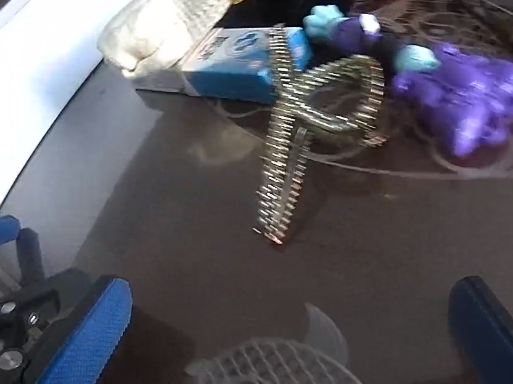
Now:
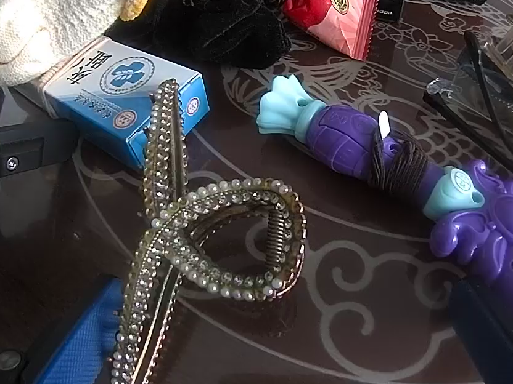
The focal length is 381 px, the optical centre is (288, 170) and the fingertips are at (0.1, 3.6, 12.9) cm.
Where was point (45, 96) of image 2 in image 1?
[184, 74]
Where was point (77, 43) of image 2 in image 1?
[204, 28]
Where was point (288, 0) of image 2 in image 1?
out of view
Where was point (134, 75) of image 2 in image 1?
[251, 41]
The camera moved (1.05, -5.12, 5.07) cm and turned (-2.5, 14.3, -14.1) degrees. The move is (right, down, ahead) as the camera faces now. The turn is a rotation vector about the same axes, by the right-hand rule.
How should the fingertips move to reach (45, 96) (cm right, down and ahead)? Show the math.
In image 1: (184, 74)
Lens distortion: large, but it has little effect on this depth
Without the rotation = (184, 74) rotated by (2.5, -14.3, 14.1) degrees = (104, 8)
Disparity in y = 8 - 96 = -88 px
Pixels from centre = 8 - 170 = -162 px
Depth = (focal length * move down - pixels from centre * move ahead) / disparity = (381 * (-5.12) - (-162) * 5.07) / (-88) = (-1950.72 - (-821.34)) / (-88) = -1129.38 / (-88) = 12.8 cm
Right of the camera: about -9.7 cm
Down from the camera: about -3.0 cm
Offset = (right, down, depth) - fingertips = (-9.7, -3.0, 12.8) - (0.1, 3.6, 12.9) = (-9.8, -6.6, -0.1) cm
Is that point where the fingertips would close? no
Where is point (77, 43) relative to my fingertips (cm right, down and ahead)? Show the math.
In image 1: (204, 28)
Lens distortion: large, but it has little effect on this depth
Without the rotation = (204, 28) rotated by (2.5, -14.3, 14.1) degrees = (139, -34)
Disparity in y = -34 - 43 = -77 px
Pixels from centre = -34 - 170 = -204 px
Depth = (focal length * move down - pixels from centre * move ahead) / disparity = (381 * (-5.12) - (-204) * 5.07) / (-77) = (-1950.72 - (-1034.28)) / (-77) = -916.44 / (-77) = 11.9 cm
Right of the camera: about -7.8 cm
Down from the camera: about -4.7 cm
Offset = (right, down, depth) - fingertips = (-7.8, -4.7, 11.9) - (0.1, 3.6, 12.9) = (-7.9, -8.3, -1.0) cm
Is that point where the fingertips would close? no
